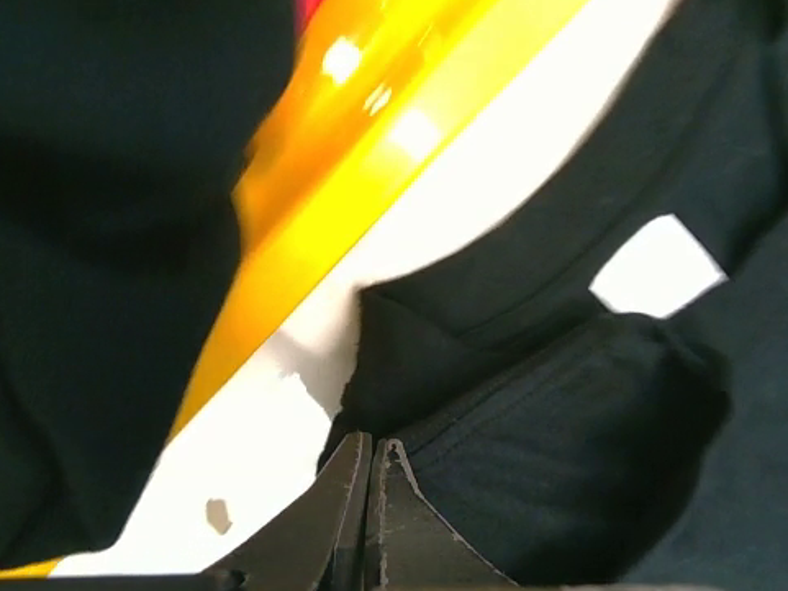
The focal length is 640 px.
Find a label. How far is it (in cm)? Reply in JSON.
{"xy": [659, 266], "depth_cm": 18.7}
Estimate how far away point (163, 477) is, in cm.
18.1
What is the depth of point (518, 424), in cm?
18.8
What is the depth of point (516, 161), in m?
0.167
